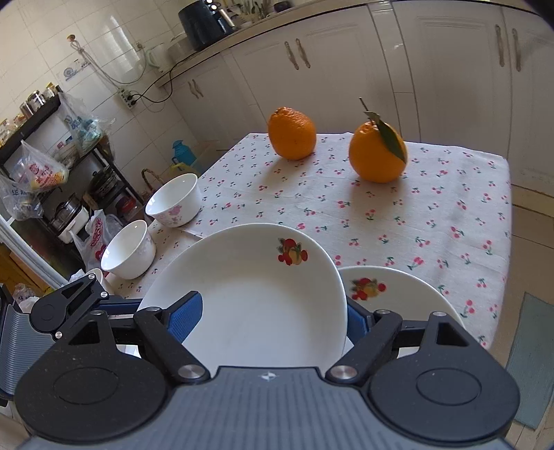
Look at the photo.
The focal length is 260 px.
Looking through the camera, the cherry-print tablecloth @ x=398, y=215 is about 10.8in away.
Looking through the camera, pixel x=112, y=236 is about 47.4in away.
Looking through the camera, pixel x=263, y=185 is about 16.7in away.
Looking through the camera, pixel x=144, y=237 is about 14.6in away.
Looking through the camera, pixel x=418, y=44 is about 21.8in away.
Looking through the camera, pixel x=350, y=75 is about 32.6in away.
